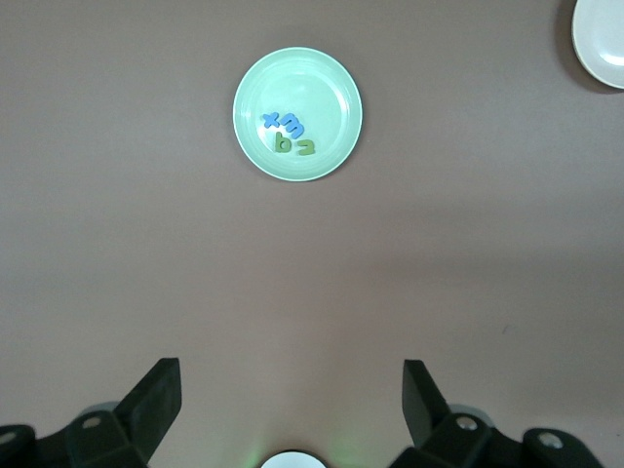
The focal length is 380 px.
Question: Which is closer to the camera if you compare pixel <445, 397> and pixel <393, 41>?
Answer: Pixel <393, 41>

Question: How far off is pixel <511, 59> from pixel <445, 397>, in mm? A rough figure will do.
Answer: 582 mm

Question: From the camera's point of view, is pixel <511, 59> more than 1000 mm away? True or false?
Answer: False

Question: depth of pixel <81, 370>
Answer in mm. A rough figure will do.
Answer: 698 mm

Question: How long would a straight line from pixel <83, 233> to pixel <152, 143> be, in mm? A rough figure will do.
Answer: 201 mm

